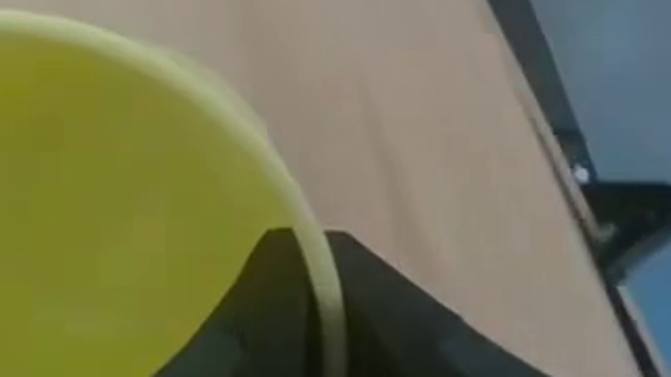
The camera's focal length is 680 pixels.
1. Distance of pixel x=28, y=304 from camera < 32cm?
Yes
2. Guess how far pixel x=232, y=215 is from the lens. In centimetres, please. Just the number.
12.7
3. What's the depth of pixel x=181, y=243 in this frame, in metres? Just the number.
0.132
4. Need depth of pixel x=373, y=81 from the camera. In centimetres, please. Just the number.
20.5
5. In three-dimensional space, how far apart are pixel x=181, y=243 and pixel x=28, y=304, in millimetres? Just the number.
34
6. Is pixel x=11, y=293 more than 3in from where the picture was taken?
Yes
